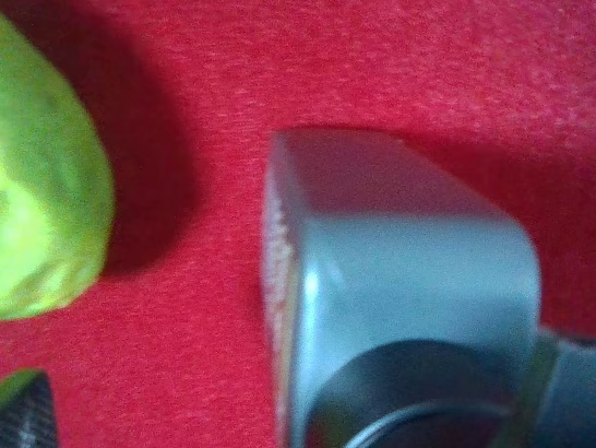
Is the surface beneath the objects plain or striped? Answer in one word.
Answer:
Plain
Depth of the point near (x=406, y=276) from the viewer (centimetres)? Just the number.
Answer:
9.2
For this image, determine the depth of point (x=210, y=375). Answer in centimetres. Just the number.
Answer:
20.6
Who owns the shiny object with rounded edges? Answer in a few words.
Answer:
Can't tell from the photo.
What depth would a depth sensor at the camera report for the green fruit near (x=13, y=167) (centimetres)? Just the number.
Answer:
13.0
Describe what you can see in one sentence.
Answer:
A silvery object with rounded edges and a yellow-green, fruit-like object, partly out of view at the left, are on a red surface, with dark parts at the bottom edge of the view.
Find the depth of point (x=71, y=128). Answer in centimetres. Just the number.
Answer:
14.5
